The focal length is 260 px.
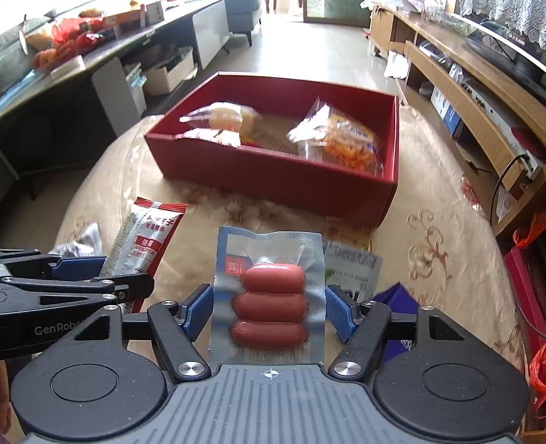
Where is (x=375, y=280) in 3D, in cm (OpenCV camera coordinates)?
(9.0, 5.0, 21.6)

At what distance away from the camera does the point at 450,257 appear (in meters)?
0.235

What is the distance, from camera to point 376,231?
0.855 feet

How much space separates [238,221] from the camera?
279mm

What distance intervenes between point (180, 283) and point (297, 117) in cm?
28.8

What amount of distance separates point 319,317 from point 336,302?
20 mm

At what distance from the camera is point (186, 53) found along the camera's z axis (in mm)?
839

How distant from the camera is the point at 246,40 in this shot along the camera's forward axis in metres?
1.577

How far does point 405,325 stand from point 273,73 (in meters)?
1.304

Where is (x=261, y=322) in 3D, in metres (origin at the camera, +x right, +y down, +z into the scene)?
(-0.006, 0.050, 0.126)

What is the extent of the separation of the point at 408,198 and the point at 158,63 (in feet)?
3.147

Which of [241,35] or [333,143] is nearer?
[333,143]

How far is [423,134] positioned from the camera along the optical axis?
353mm

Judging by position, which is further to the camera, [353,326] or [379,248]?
[379,248]

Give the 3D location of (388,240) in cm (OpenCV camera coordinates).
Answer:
(11.9, 1.8, 25.4)

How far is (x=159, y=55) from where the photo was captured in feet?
2.627

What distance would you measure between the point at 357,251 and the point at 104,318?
0.195 metres

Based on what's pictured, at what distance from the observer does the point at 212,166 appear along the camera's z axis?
0.274m

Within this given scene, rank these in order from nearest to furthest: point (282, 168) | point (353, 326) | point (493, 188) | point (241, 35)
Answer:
1. point (353, 326)
2. point (282, 168)
3. point (493, 188)
4. point (241, 35)

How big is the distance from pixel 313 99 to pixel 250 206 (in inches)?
7.42

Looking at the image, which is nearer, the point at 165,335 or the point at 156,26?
the point at 165,335

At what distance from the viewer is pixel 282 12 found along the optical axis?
2.408 metres

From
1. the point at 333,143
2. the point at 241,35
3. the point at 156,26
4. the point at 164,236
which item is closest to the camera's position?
the point at 164,236
